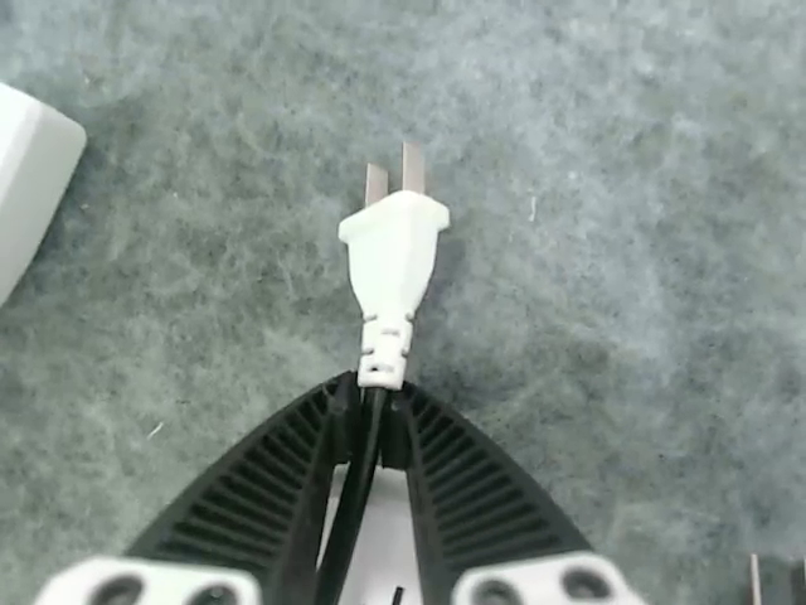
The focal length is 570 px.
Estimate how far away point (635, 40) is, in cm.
14.1
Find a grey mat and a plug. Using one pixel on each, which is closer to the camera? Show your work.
Grey mat: pixel (630, 151), depth ≈ 13.9 cm
Plug: pixel (392, 252), depth ≈ 11.9 cm
Compare the depths: 11.9 < 13.9
Closer: plug
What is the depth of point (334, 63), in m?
0.139
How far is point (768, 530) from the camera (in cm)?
13.4
